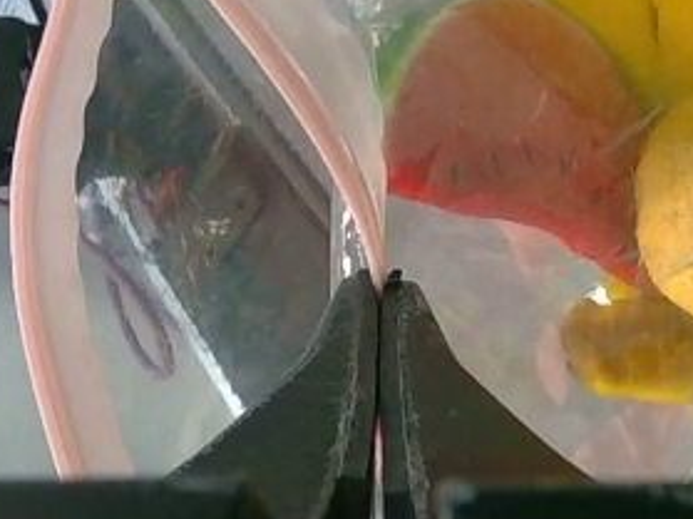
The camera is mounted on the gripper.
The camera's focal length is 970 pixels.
Determine whether the spot at (x=244, y=304) is positioned at a distance of less than 36 centimeters from the camera. (Y/N)
Answer:
N
What distance is the spot at (x=40, y=16) from the camera at in centimeters?
Answer:
71.4
Range to the spot at (x=637, y=26) in centimeters?
Answer:
25.4
Distance, the spot at (x=637, y=26) to the spot at (x=421, y=326) in centimeters?
Answer:
16.4
Estimate the camera's range to the spot at (x=363, y=391). Report lengths in centimeters.
Answer:
10.3
